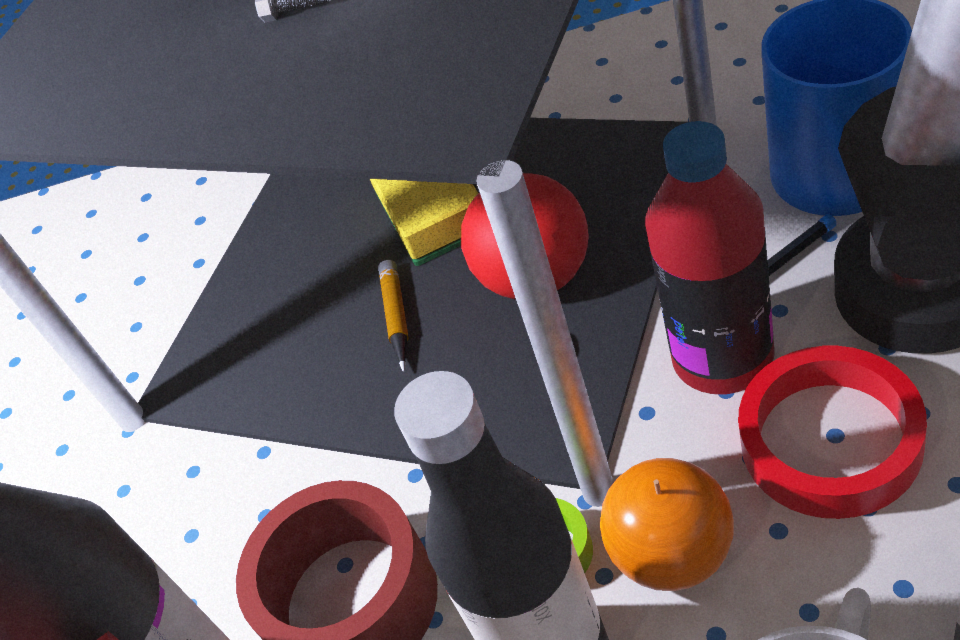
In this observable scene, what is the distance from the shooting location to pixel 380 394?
720mm

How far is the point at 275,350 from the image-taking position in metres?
0.77

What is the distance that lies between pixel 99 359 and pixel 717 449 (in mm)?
386

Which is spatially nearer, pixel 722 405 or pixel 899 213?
pixel 899 213

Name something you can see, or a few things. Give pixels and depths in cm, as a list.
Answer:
- bottle (492, 524): 44.7 cm

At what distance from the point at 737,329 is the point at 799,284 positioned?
103 mm

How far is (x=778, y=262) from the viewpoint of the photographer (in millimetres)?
706

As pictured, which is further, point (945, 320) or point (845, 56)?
point (845, 56)

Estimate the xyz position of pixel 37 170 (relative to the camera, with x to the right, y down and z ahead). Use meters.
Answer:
(-0.982, -0.332, 2.515)

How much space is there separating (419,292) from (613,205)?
14.6 centimetres

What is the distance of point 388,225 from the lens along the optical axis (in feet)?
2.69

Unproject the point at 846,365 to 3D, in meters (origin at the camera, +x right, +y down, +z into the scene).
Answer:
(0.204, 0.025, 0.631)

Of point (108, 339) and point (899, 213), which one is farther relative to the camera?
point (108, 339)

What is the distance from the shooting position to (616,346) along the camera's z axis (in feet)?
2.29

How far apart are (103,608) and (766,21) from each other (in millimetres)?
656

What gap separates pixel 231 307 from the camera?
80.5cm

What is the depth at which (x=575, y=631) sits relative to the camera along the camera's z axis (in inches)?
20.28

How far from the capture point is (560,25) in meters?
0.51
